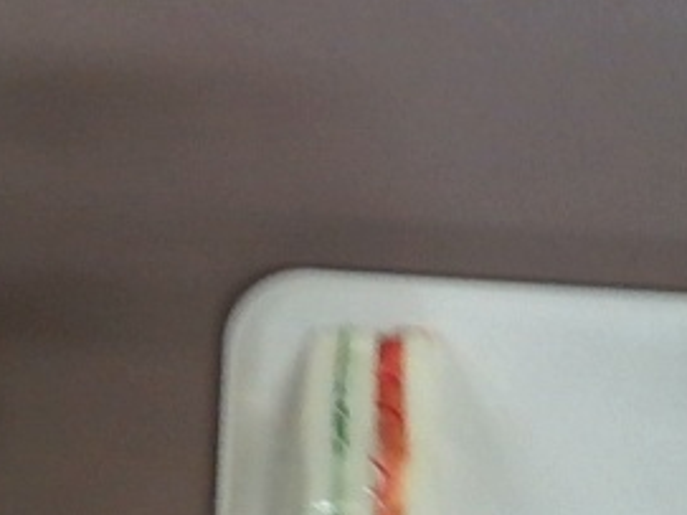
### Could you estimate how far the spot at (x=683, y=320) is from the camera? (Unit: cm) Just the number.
41.7

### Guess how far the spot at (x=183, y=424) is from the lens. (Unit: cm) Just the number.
42.5

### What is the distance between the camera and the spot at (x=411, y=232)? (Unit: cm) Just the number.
40.4

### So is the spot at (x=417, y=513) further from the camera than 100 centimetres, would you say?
no

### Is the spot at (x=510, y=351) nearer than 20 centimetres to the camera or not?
no

